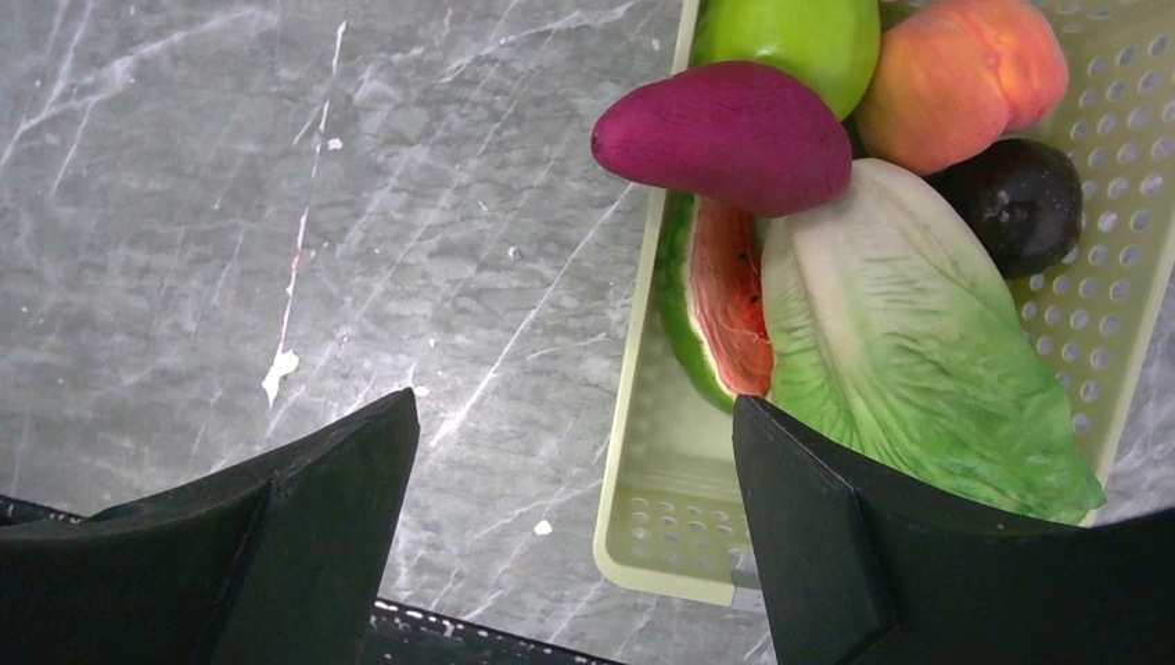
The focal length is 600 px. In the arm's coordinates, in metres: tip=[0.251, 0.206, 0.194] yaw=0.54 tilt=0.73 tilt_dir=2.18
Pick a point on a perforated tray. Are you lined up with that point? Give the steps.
Perforated tray: at (671, 520)
Going straight down, the gripper lands at: (611, 317)
Error right in the picture ≈ 0.033 m
Error up in the picture ≈ -0.101 m
Picture right, in the arm's axes = (cos(yaw), sin(yaw)) = (cos(0.54), sin(0.54)) = (0.858, 0.514)
Picture up, in the arm's axes = (-sin(yaw), cos(yaw)) = (-0.514, 0.858)
Move = error right × picture right + error up × picture up = 0.033 × (0.858, 0.514) + (-0.101) × (-0.514, 0.858) = (0.080, -0.070) m
Goal = tip + move = (0.251, 0.206) + (0.080, -0.070) = (0.331, 0.136) m
Length of the move = √(0.080² + (-0.070)²) = 0.106 m
Lined up (within 0.02 m)? 0.106 ≥ 0.02, so no
